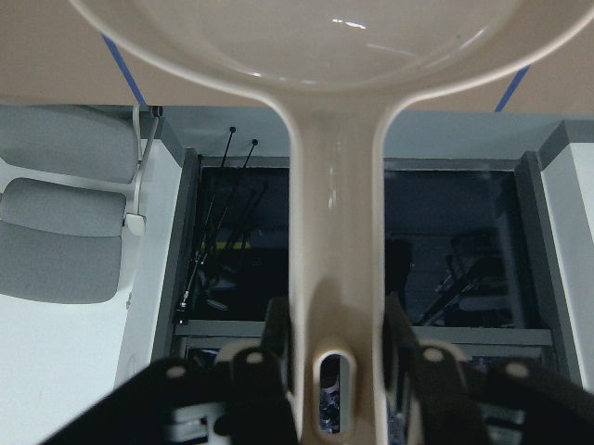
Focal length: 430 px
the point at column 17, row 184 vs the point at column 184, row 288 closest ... The point at column 17, row 184.
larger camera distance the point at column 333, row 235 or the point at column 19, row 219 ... The point at column 19, row 219.
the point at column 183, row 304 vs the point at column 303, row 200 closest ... The point at column 303, row 200.
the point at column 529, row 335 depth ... 5.6 feet.
